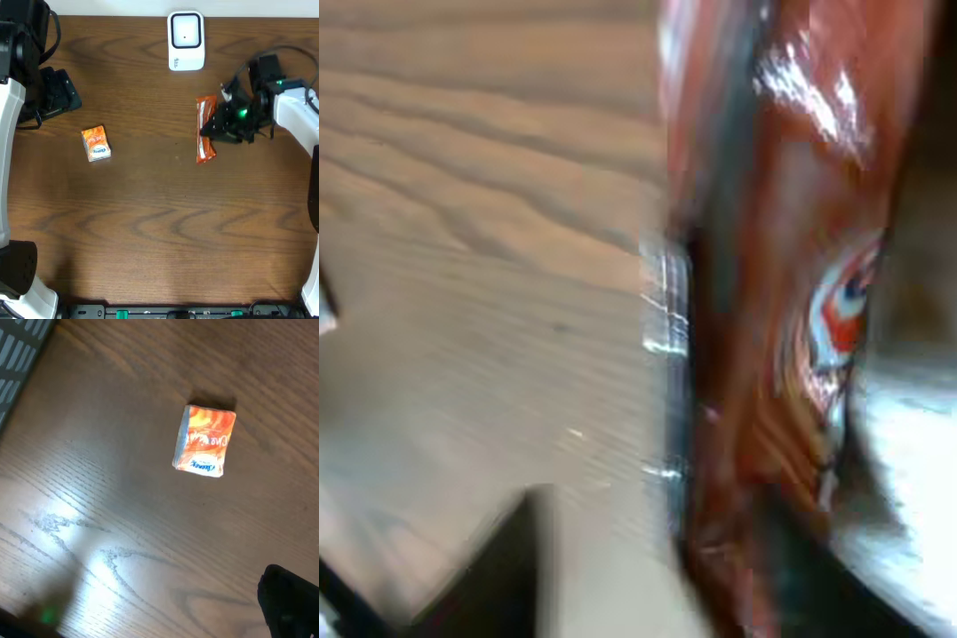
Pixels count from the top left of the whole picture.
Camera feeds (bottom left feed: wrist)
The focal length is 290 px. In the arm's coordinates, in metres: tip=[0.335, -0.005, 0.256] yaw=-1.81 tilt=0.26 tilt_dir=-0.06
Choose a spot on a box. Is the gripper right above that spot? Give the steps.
Box: at (206, 441)
Going straight down, the gripper lands at: (129, 462)
Gap right in the picture ≈ 0.085 m
Gap up in the picture ≈ 0.031 m
Picture right, in the arm's axes = (cos(yaw), sin(yaw)) = (cos(-1.81), sin(-1.81)) = (-0.237, -0.972)
Picture up, in the arm's axes = (-sin(yaw), cos(yaw)) = (0.972, -0.237)
Move = gap right × picture right + gap up × picture up = 0.085 × (-0.237, -0.972) + 0.031 × (0.972, -0.237) = (0.010, -0.090) m
Target = tip + move = (0.335, -0.005) + (0.010, -0.090) = (0.345, -0.095) m
Length of the move = √(0.010² + (-0.090)²) = 0.091 m
Lined up (within 0.02 m)? 0.091 ≥ 0.02, so no
